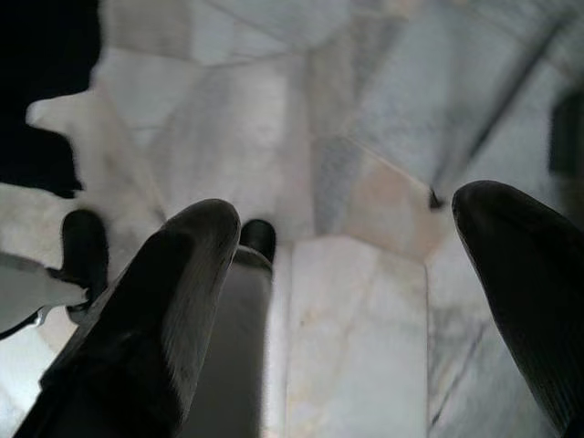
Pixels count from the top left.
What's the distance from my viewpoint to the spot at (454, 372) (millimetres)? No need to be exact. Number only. 645
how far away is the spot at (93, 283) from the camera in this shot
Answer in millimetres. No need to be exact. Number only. 594
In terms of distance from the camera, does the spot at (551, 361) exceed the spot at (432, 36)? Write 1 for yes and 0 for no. 0
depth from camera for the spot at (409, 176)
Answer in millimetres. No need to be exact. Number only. 634
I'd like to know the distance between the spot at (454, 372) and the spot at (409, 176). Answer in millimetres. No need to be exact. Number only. 353
